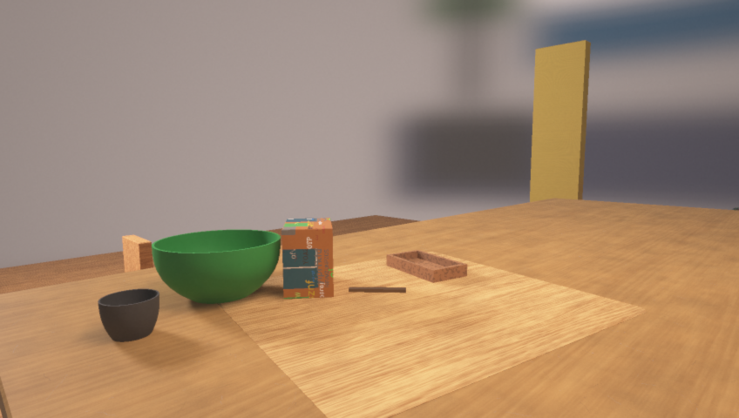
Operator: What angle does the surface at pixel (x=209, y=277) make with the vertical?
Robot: About 17 deg.
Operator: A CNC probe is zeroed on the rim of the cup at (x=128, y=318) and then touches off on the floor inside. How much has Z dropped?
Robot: About 0.031 m.
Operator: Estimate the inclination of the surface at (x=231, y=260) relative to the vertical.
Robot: About 4 deg.
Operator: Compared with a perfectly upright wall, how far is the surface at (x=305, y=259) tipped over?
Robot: About 0 deg.
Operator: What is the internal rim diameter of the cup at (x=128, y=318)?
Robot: About 0.047 m.
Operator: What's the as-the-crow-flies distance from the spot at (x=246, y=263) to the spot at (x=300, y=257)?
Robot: About 0.062 m.
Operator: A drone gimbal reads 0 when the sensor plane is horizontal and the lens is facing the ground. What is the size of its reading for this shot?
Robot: About 83 deg.
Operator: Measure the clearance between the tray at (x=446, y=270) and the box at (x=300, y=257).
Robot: About 0.097 m.
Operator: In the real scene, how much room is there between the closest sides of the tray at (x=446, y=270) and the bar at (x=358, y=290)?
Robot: About 0.048 m.
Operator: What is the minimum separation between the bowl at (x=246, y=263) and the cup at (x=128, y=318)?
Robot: About 0.032 m.
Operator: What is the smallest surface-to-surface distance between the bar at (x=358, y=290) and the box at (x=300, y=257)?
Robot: About 0.018 m.
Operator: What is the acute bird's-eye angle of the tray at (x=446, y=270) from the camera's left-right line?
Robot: About 58 deg.
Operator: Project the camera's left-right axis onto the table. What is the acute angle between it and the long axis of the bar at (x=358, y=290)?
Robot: About 3 deg.
